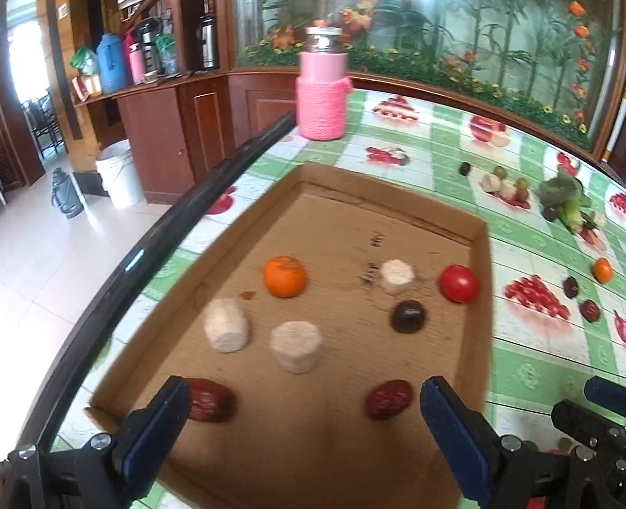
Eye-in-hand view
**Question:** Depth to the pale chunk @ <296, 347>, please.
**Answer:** 17.0 cm.

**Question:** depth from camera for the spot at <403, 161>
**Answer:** 41.8 cm.

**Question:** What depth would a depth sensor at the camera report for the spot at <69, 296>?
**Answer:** 110.3 cm.

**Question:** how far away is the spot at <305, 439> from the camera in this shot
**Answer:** 14.9 cm.

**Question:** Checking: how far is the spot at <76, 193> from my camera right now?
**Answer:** 157.6 cm.

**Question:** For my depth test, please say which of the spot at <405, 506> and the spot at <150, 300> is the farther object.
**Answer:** The spot at <150, 300>.

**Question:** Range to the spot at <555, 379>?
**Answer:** 17.6 cm.

